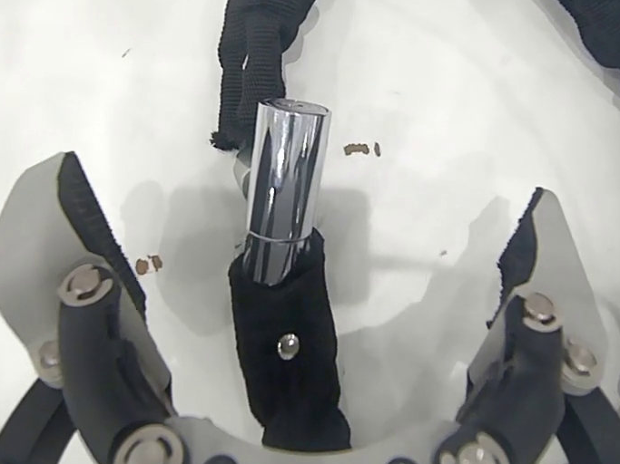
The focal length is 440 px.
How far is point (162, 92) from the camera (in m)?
0.15
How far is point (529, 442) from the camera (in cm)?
6.6
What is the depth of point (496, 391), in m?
0.07
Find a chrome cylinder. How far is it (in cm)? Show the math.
Location: (285, 189)
Endpoints: (247, 187), (317, 198)
Apparent span = √((317 - 247)² + (198 - 187)²) = 71 px
True span ≈ 1.9 cm
Distance from the camera = focal length · true span / apparent span = 440 · 1.9 / 71 = 11.8 cm
